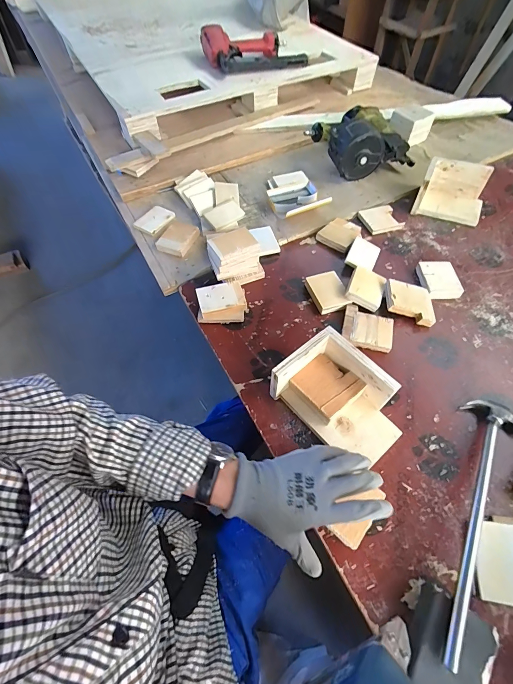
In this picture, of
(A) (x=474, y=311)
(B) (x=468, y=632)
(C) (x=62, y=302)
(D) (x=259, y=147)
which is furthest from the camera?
(C) (x=62, y=302)

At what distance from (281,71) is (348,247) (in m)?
0.710

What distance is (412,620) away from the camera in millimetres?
388

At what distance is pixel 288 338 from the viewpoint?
617 millimetres

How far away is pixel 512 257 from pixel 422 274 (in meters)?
0.232

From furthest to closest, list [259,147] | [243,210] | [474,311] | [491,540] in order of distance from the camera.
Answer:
[259,147]
[243,210]
[474,311]
[491,540]

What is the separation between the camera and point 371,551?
431 mm

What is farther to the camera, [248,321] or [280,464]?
[248,321]

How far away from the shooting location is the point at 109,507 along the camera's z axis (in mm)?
375

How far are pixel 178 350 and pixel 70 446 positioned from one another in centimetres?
103.7

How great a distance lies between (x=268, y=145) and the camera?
959 millimetres

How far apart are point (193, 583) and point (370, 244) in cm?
70.7

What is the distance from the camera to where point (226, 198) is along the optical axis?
31.59 inches

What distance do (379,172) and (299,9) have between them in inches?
45.10

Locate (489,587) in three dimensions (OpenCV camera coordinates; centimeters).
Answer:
(29.3, 30.9, 40.1)

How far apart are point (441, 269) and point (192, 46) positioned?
1.183 metres

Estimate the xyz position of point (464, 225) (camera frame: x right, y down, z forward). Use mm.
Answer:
(509, -285, 778)

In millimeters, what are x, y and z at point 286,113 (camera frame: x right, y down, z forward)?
(96, -734, 1023)

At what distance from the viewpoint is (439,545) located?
0.434 meters

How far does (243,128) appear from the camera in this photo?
967 millimetres

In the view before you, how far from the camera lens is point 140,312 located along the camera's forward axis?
135.3 cm

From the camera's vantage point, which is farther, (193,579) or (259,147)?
(259,147)

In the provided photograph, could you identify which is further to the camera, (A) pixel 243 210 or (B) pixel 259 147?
(B) pixel 259 147
